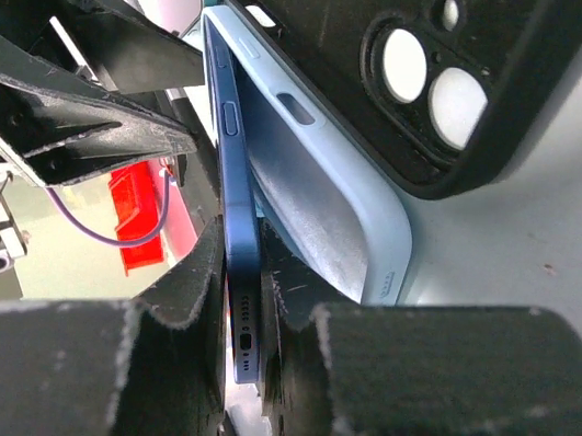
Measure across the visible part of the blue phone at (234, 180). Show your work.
Physical size ≈ 12.2 cm
Endpoints: (221, 35), (254, 381)
Size in the image = √((254 − 221)² + (381 − 35)²) = 348 px
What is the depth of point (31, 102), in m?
0.193
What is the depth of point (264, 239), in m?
0.118
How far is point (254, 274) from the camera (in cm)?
10.1
